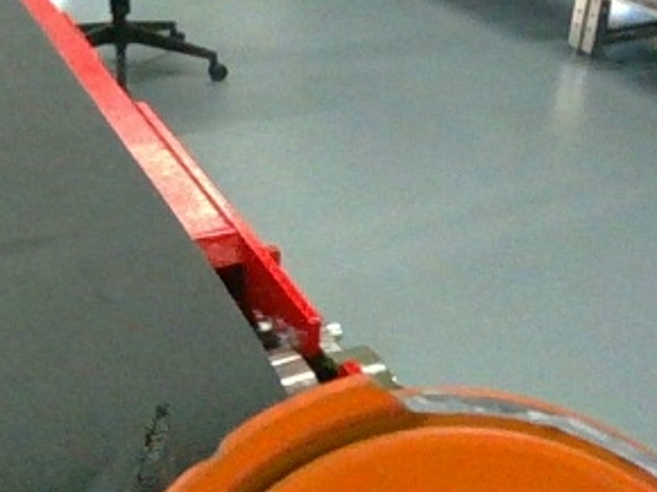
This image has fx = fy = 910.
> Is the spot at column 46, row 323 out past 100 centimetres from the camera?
no
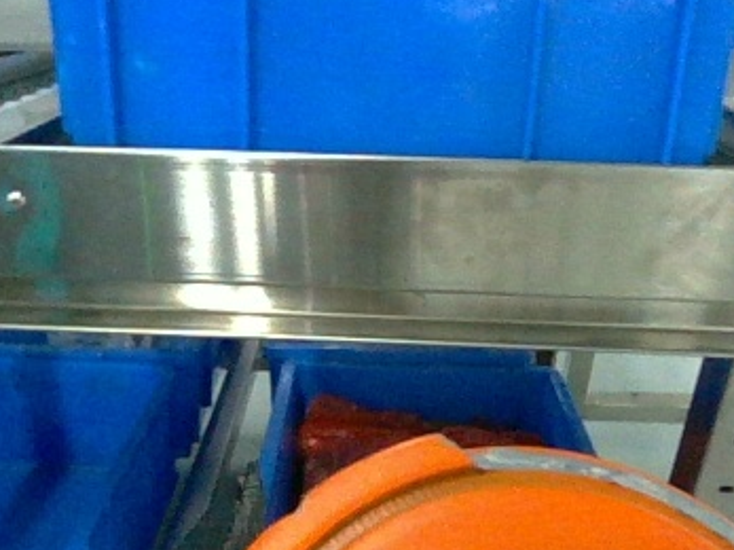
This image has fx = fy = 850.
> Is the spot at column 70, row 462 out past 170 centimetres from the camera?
no
